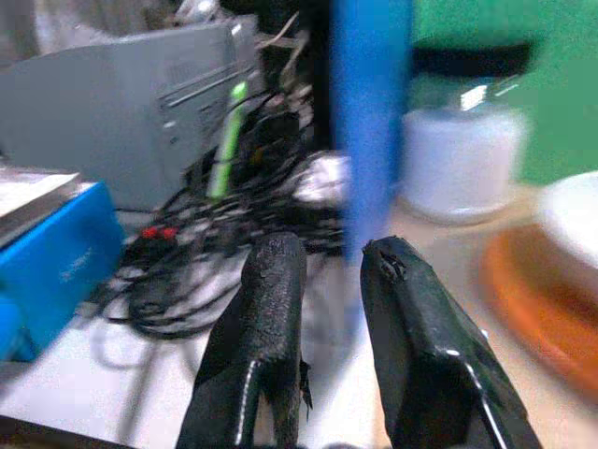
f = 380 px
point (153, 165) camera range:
393 mm
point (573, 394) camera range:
210 mm
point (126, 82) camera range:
358 mm
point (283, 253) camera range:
82 mm
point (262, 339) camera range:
62 mm
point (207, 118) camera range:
472 mm
